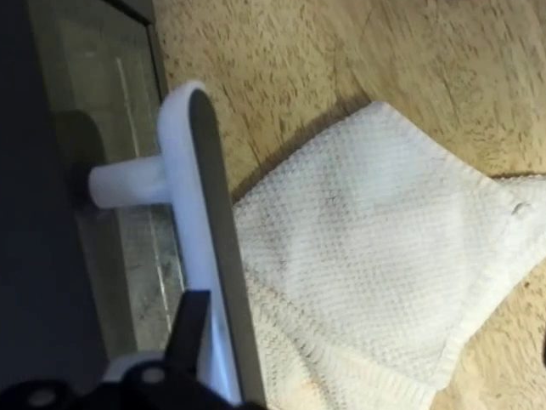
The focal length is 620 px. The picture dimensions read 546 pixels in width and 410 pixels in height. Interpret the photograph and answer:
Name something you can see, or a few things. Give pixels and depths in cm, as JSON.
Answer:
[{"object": "white cloth", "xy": [363, 257], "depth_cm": 37.7}]

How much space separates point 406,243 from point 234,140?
0.122 meters

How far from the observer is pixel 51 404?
0.102 m

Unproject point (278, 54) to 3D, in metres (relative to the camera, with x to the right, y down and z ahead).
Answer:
(0.003, -0.089, 0.374)

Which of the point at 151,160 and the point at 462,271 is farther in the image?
the point at 462,271

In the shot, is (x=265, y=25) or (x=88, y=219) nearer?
(x=88, y=219)

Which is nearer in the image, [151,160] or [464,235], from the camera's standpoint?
[151,160]

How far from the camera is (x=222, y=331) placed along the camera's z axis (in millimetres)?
165

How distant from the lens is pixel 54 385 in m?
0.107

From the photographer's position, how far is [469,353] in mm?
414

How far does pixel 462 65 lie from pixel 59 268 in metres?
0.301

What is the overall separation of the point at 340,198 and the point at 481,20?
0.139 metres

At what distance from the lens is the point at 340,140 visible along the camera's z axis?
363 millimetres

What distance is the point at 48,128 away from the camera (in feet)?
0.530

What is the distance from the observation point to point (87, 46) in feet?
0.691

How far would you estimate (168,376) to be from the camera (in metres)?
0.113

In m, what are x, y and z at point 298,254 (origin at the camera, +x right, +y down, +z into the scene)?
(0.015, 0.030, 0.370)

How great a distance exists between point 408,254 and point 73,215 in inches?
10.21
